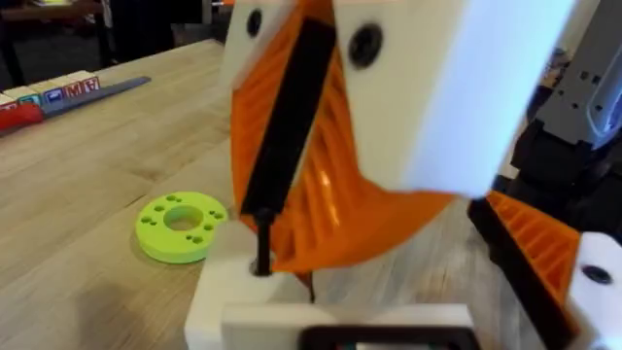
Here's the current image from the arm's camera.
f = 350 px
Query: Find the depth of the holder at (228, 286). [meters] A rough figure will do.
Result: 0.12 m
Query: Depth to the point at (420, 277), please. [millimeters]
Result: 369 mm
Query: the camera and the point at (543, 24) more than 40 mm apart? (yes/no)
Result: yes
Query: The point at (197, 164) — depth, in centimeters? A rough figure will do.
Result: 46 cm
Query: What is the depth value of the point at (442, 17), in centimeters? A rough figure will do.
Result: 8 cm
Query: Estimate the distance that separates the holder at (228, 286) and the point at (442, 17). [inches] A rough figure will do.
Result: 4 in
